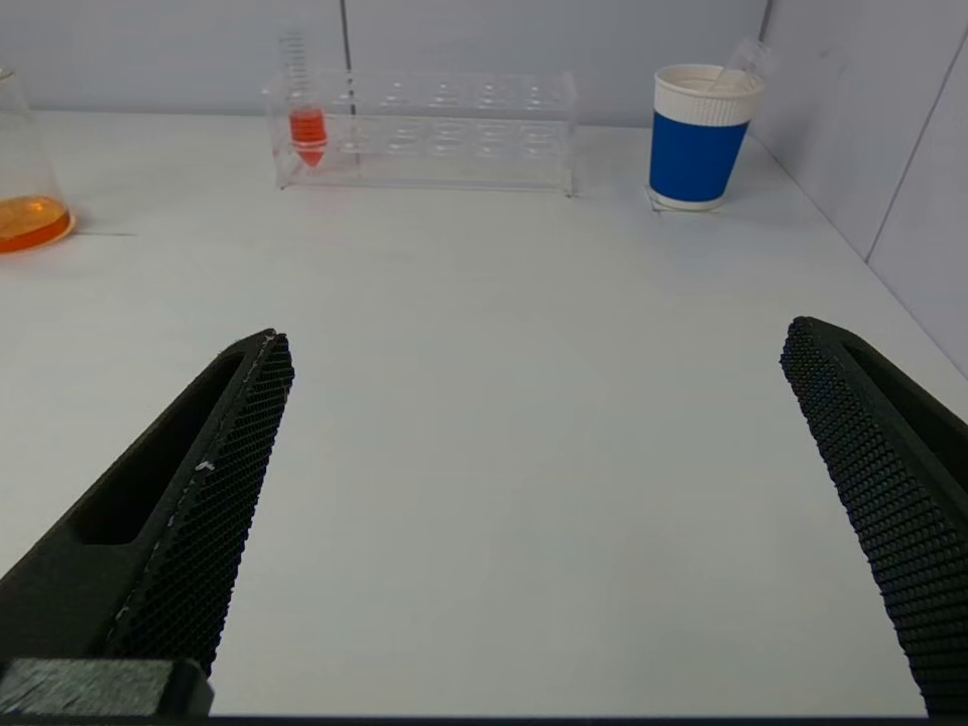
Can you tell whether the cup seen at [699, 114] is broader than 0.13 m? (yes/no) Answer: No
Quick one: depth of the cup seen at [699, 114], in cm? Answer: About 45.4 cm
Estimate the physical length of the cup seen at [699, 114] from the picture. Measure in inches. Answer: About 4.3 in
